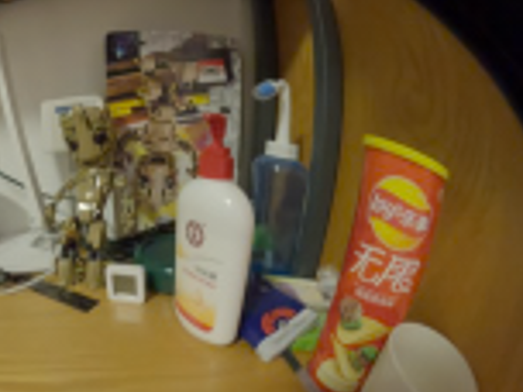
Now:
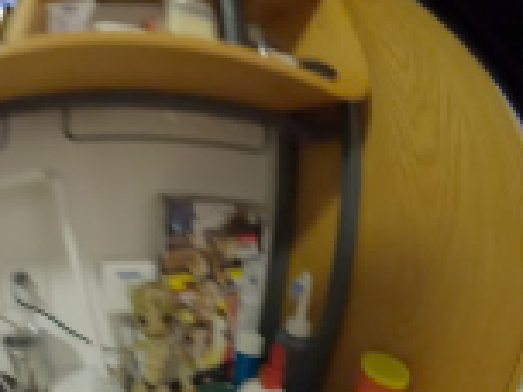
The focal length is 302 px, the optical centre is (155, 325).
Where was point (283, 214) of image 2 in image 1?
[262, 53]
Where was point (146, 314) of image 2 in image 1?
[75, 135]
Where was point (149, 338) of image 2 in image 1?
[84, 168]
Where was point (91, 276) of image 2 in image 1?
[36, 124]
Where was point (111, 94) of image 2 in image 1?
out of view
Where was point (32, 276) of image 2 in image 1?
out of view
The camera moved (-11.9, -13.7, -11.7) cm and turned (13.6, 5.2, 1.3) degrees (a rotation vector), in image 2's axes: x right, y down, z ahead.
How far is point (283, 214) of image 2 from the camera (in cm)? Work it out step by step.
Match in image 1: (262, 53)
Lens distortion: too large to triangulate
Estimated depth: about 51.5 cm
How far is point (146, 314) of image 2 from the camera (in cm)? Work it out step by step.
Match in image 1: (75, 135)
Lens distortion: too large to triangulate
Estimated depth: about 46.3 cm
